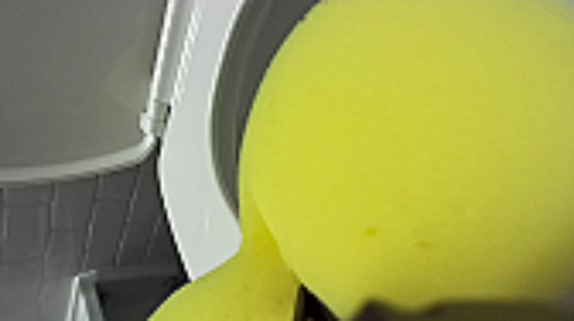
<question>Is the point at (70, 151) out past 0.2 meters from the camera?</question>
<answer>yes</answer>
